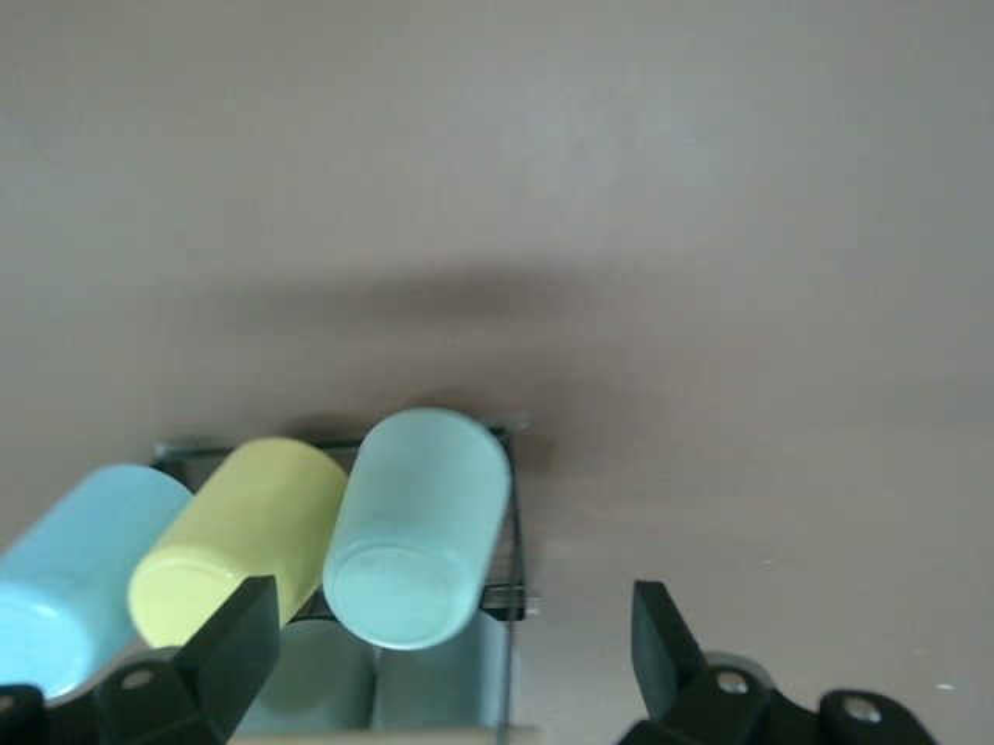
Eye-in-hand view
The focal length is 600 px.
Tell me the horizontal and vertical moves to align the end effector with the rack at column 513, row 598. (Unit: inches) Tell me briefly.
I'd say 0.8 inches right and 4.3 inches down.
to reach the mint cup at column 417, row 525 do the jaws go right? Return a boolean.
False
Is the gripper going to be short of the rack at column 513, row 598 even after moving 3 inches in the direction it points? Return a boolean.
True
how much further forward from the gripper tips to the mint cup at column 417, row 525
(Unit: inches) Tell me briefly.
That'd be 2.0 inches.
